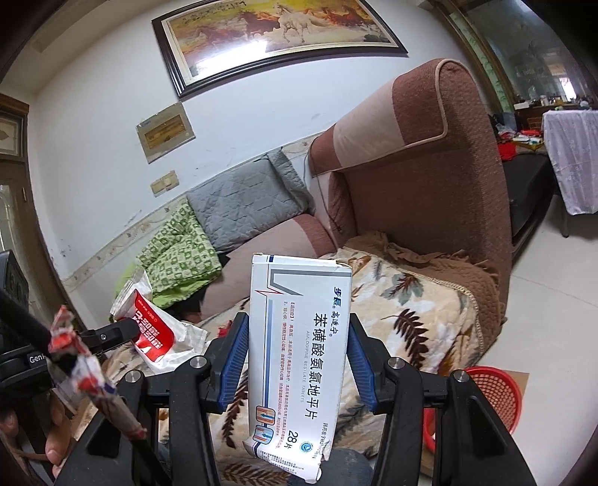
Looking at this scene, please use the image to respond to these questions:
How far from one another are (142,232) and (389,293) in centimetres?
129.3

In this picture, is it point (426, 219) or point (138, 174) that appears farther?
point (138, 174)

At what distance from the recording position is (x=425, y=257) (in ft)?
1.90

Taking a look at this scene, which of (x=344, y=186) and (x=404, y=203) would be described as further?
(x=344, y=186)

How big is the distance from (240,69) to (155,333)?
155.8 centimetres

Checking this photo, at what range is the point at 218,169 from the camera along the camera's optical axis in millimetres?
1176

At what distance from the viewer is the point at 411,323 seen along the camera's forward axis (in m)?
0.42

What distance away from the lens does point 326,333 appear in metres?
0.10

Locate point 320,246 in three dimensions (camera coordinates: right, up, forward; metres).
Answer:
(0.118, 0.056, 1.067)

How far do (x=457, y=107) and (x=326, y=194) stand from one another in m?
0.76

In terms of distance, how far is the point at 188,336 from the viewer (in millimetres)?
177

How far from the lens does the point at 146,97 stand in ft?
3.08

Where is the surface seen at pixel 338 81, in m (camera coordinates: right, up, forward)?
(0.305, 1.232, 1.218)

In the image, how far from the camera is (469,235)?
0.46m

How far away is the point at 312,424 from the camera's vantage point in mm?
95

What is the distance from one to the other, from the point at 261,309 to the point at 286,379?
0.126ft

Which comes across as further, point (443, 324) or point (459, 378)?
point (443, 324)

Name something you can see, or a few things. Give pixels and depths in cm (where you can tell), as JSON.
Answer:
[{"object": "red mesh basket", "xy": [497, 397]}, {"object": "twisted wrapper", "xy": [82, 366]}, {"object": "upright white medicine box", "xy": [302, 347], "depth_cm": 10.5}]
